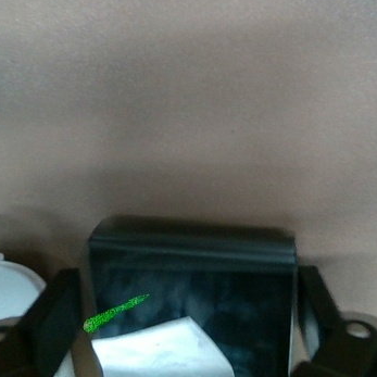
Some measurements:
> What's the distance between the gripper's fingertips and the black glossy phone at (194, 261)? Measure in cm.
3.3
